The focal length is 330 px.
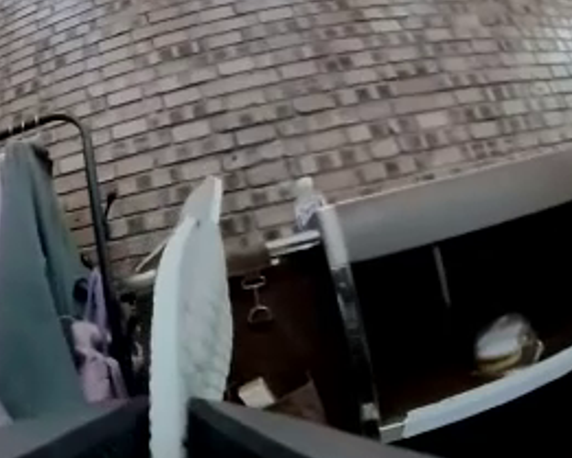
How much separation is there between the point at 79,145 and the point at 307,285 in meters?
0.83

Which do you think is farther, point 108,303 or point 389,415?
point 108,303

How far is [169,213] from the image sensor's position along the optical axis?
2.834 feet

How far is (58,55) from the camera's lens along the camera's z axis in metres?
0.90

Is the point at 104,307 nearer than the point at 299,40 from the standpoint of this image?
Yes

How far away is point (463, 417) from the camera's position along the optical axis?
1.450ft

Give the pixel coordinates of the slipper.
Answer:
[180, 329]

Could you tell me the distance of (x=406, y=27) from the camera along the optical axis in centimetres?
108.4

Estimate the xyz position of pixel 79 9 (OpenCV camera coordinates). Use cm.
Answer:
(-71.2, -85.1, 94.4)

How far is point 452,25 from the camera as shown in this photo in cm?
111.8

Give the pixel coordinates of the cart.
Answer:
(548,358)

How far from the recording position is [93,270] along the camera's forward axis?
0.60 meters

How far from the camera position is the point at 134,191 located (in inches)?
33.85

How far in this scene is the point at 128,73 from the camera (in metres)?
0.92

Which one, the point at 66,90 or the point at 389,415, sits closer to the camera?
the point at 389,415

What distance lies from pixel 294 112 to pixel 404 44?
479 mm

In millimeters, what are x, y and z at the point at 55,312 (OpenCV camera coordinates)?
(-324, 125, 390)

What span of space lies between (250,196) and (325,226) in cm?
49.8

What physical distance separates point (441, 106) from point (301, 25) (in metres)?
0.51
